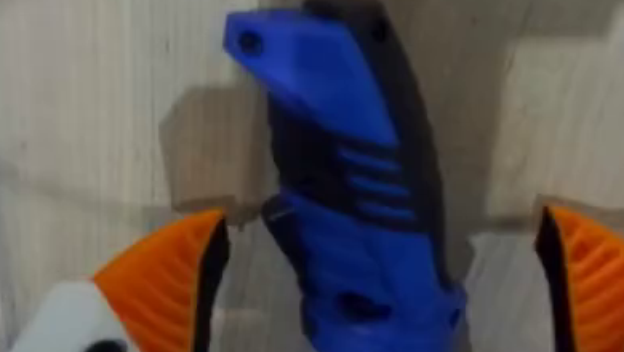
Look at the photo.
depth reading for the screwdriver at pixel 354,245: 17.2 cm
pixel 124,292 distance from viewpoint: 17.5 cm
depth of pixel 165,148: 20.9 cm
measured depth of pixel 210,92: 19.7 cm
camera range to pixel 479,213: 20.5 cm
Euclidean the screwdriver at pixel 354,245–pixel 117,36: 10.0 cm
Distance (pixel 210,92, pixel 479,213): 10.1 cm
depth at pixel 557,180: 19.5 cm
